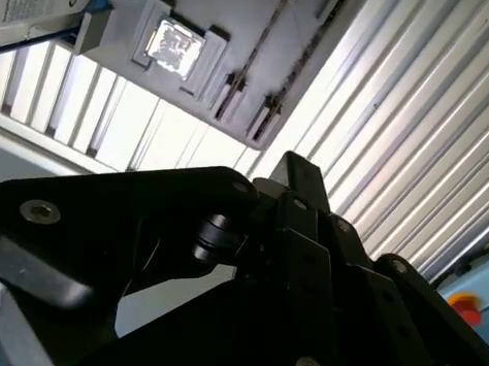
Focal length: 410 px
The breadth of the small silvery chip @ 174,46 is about 3.7 centimetres.
